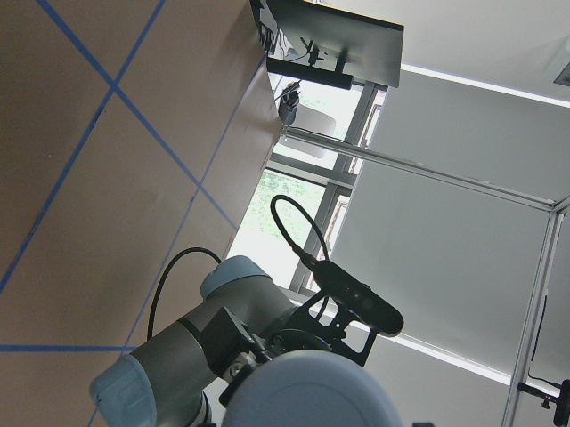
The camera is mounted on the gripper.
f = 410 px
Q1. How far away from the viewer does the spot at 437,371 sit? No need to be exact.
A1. Roughly 221 centimetres from the viewpoint.

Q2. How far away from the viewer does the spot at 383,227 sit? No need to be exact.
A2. Roughly 246 centimetres from the viewpoint.

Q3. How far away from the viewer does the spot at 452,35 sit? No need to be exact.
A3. Roughly 232 centimetres from the viewpoint.

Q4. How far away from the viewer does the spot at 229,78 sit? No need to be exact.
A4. Roughly 95 centimetres from the viewpoint.

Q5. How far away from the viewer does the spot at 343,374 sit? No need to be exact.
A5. Roughly 23 centimetres from the viewpoint.

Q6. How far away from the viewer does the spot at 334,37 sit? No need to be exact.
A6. Roughly 101 centimetres from the viewpoint.

